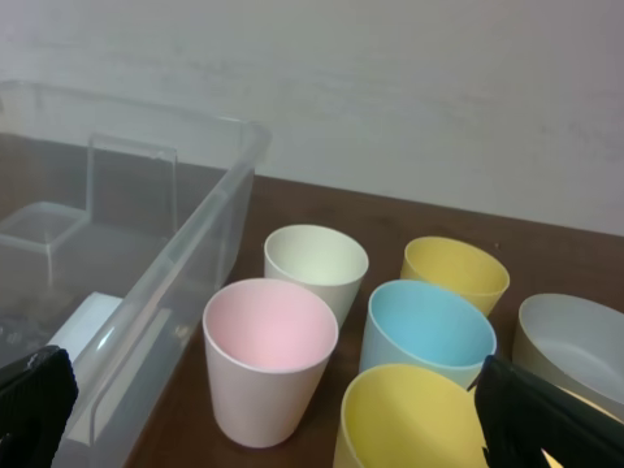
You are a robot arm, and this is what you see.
Query: Suppose the pink cup at x=271, y=330 stays put and the yellow cup at x=447, y=264 is blown toward it. Would the yellow cup at x=447, y=264 drift to the right in the photo? Answer in JSON.
Result: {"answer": "no"}
Query: In the camera's image, would moving the yellow cup at x=447, y=264 straight to the right head it toward the pink cup at x=271, y=330? Answer in JSON.
Result: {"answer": "no"}
Query: The white bowl at x=583, y=346 lands on which side, left or right, if the image is flipped top-to-bottom? Answer in JSON.
Result: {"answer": "right"}
